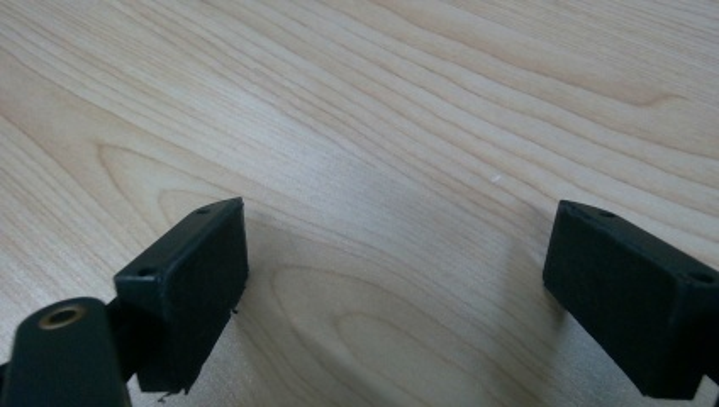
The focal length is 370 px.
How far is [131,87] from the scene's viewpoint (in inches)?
5.27

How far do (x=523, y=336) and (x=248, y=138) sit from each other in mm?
101

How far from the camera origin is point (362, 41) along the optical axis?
0.145 meters

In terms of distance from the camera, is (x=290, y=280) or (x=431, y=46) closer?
(x=290, y=280)

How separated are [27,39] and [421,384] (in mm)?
191

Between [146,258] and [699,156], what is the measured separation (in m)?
0.161

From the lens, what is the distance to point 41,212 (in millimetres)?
111

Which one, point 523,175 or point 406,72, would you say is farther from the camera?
point 406,72

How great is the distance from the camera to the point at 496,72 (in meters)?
0.137

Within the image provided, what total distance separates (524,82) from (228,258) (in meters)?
0.120

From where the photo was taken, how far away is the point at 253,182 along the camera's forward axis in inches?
4.54

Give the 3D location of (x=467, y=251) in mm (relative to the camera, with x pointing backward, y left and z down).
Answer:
(-105, -31, 13)

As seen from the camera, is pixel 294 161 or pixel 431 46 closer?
pixel 294 161

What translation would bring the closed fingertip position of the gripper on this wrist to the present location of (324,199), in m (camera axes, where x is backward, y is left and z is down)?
(0.000, 0.019, -0.010)

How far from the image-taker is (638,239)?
0.222ft

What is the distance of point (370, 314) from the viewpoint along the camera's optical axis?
0.097 m

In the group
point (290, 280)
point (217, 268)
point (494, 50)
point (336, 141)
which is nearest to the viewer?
point (217, 268)

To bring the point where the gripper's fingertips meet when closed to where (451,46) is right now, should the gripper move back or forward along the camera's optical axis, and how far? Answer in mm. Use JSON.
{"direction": "forward", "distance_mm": 31}

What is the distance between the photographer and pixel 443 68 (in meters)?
0.138

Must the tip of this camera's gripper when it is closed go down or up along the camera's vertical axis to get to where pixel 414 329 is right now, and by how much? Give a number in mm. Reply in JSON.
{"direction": "down", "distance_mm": 24}

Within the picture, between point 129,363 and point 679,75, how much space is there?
7.46 inches

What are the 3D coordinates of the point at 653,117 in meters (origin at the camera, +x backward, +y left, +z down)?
(-0.127, -0.103, -0.030)

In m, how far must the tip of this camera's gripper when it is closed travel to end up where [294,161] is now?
0.037

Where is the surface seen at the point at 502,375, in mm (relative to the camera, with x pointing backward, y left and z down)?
(-90, -36, 42)

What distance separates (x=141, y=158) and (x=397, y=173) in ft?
0.274

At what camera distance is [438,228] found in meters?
0.108

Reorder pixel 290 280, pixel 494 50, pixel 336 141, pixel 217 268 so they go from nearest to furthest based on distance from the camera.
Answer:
pixel 217 268 → pixel 290 280 → pixel 336 141 → pixel 494 50
